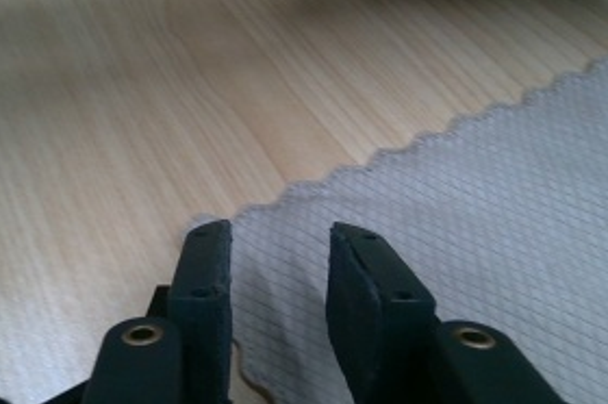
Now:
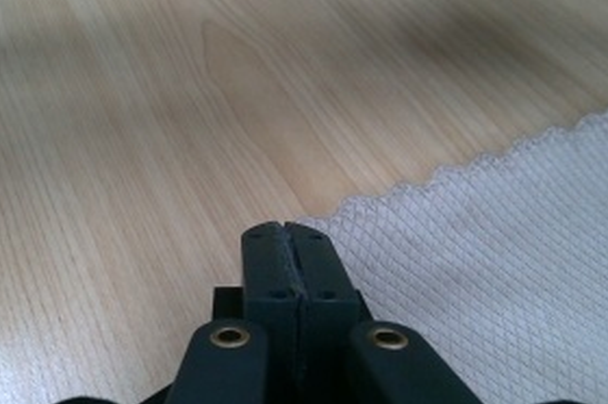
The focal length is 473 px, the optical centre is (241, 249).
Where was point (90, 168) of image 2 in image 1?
[40, 134]
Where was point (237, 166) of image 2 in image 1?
[199, 121]
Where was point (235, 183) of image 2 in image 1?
[196, 139]
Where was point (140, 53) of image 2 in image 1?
[96, 12]
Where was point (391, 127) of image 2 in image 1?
[372, 68]
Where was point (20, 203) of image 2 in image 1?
out of view
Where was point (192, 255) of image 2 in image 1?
[147, 218]
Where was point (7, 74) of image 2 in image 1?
out of view
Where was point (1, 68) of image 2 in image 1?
out of view
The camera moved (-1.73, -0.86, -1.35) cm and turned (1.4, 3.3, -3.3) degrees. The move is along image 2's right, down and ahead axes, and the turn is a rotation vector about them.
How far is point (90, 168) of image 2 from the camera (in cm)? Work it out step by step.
In image 1: (40, 134)
Lens distortion: small
Corrected for the turn = (40, 134) rotated by (-1.4, -3.3, 3.3) degrees = (15, 131)
Shift in x = 15 - 90 = -75 px
Pixels from centre = 15 - 241 = -226 px
Depth = (focal length * move right - pixels from centre * move ahead) / shift = (473 * (-1.73) - (-226) * (-1.35)) / (-75) = (-818.29 - 305.1) / (-75) = -1123.39 / (-75) = 15.0 cm
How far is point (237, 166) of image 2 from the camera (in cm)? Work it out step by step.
In image 1: (199, 121)
Lens distortion: small
Corrected for the turn = (199, 121) rotated by (-1.4, -3.3, 3.3) degrees = (179, 130)
Shift in x = 179 - 237 = -58 px
Pixels from centre = 179 - 241 = -62 px
Depth = (focal length * move right - pixels from centre * move ahead) / shift = (473 * (-1.73) - (-62) * (-1.35)) / (-58) = (-818.29 - 83.7) / (-58) = -901.99 / (-58) = 15.6 cm
